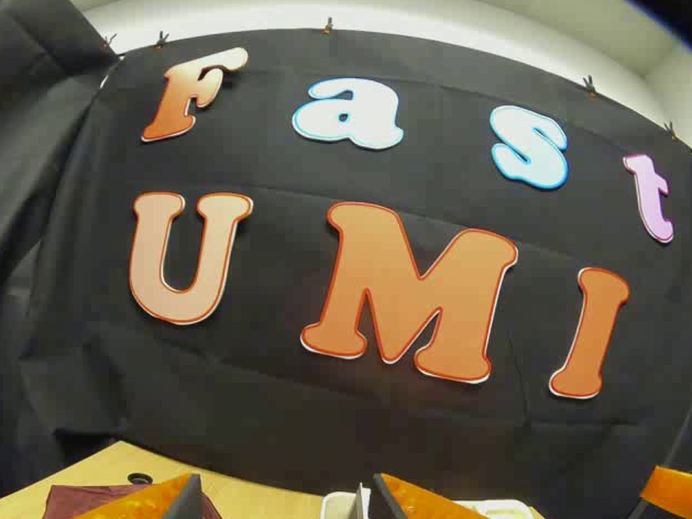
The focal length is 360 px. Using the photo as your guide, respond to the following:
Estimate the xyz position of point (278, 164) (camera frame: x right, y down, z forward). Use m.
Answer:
(-0.125, -0.219, 0.673)

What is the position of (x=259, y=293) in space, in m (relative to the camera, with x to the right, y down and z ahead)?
(-0.163, 0.070, 0.644)

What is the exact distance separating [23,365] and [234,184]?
0.66 m

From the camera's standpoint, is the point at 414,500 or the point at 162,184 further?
the point at 162,184

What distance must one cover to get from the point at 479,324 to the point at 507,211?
251 millimetres

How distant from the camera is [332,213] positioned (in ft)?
2.12

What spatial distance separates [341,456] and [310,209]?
57.4 cm

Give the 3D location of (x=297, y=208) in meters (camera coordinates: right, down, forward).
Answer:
(-0.089, -0.112, 0.660)

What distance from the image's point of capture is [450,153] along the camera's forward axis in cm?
66.3

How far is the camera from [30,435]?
44.4cm

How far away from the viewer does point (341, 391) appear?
2.057 ft

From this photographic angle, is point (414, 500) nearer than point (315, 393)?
Yes

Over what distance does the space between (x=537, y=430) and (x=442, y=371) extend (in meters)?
0.30

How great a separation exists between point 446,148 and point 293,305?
46.6 cm

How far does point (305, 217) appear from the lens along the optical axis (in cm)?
65.8

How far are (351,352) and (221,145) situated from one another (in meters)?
0.55

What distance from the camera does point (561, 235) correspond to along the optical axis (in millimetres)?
610

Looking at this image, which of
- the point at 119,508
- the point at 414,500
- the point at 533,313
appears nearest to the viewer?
the point at 119,508

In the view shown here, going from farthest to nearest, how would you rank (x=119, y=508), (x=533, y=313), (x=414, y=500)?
(x=533, y=313)
(x=414, y=500)
(x=119, y=508)

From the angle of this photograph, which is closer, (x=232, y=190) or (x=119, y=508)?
(x=119, y=508)

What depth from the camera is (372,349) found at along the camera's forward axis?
62.8cm

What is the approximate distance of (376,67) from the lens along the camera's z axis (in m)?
0.69

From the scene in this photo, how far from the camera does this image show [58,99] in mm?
598
